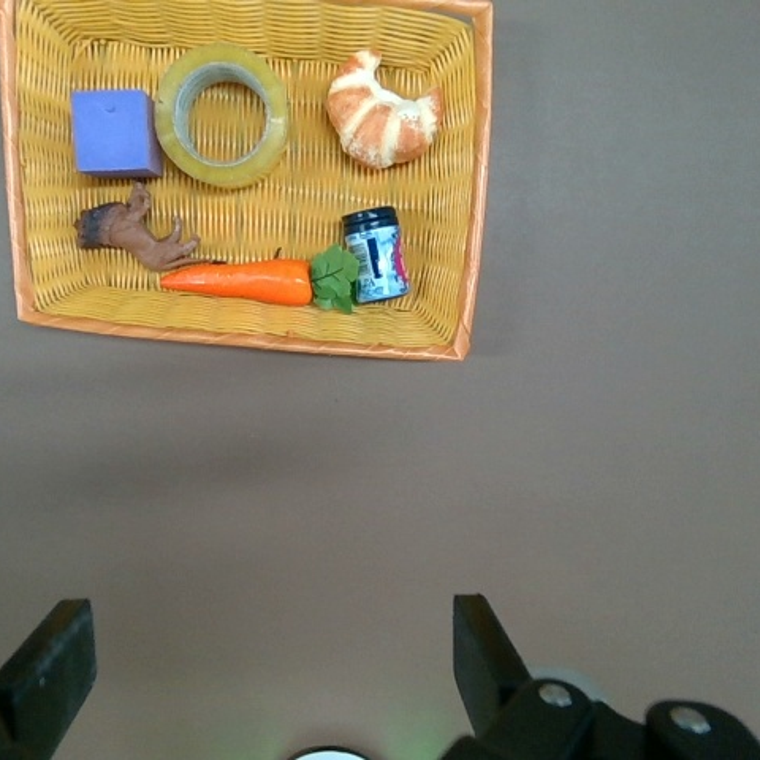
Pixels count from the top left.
In the gripper's camera frame, the direction toward the small can at pixel (372, 238) is up.
In the gripper's camera frame, the direction toward the croissant at pixel (383, 127) is up.
In the left-right direction, the croissant at pixel (383, 127) is displaced from the claw by 7 centimeters right.
The forward distance from the fingertips along the gripper's axis to the croissant at pixel (383, 127) is 37 centimeters.
